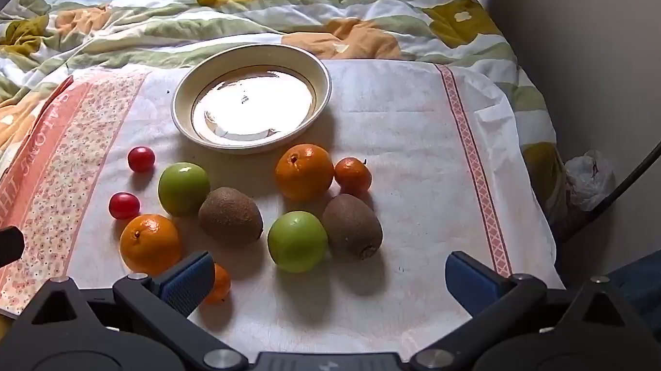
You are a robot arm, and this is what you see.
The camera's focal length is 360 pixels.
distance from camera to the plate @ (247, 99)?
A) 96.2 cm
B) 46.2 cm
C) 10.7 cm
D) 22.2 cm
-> B) 46.2 cm
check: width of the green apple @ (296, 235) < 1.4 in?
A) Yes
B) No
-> B) No
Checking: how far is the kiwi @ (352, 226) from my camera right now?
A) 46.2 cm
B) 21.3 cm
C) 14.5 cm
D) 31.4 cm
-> D) 31.4 cm
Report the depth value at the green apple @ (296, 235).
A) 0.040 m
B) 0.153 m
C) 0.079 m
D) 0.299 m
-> D) 0.299 m
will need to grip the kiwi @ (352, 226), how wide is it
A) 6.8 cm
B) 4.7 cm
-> B) 4.7 cm
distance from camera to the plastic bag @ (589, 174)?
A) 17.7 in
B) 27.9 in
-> B) 27.9 in
